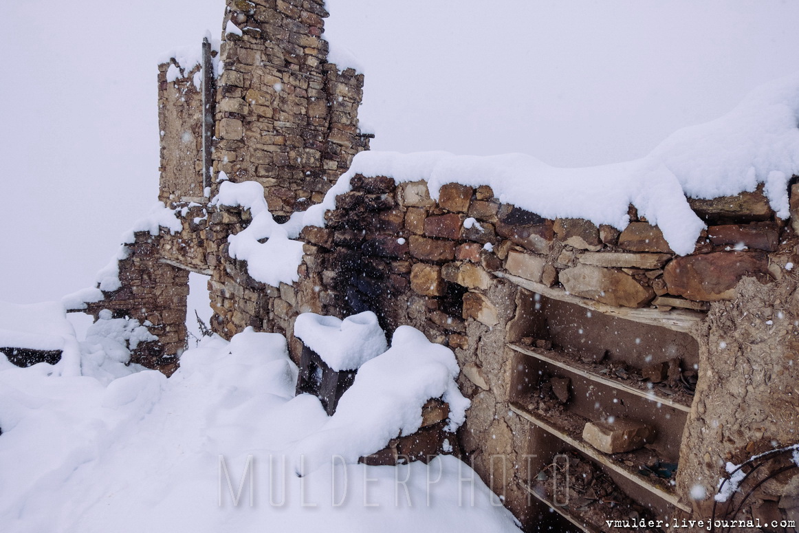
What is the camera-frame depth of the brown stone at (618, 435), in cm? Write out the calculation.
Edge pixels: (582, 432), (652, 440)
Physical size across the line of sight ≈ 29.3 cm
Apparent size = √((652 − 582)² + (440 − 432)²) = 70 px
Focal length ≈ 420 px
Distance from the camera = focal length × physical size ÷ apparent size = 420 × 29.3 ÷ 70 = 175.8 cm
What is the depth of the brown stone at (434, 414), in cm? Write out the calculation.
Edge pixels: (432, 398), (432, 425)
Physical size across the line of sight ≈ 14.0 cm
Apparent size = 425 − 398 = 27 px
Distance from the camera = focal length × physical size ÷ apparent size = 420 × 14.0 ÷ 27 = 217.8 cm
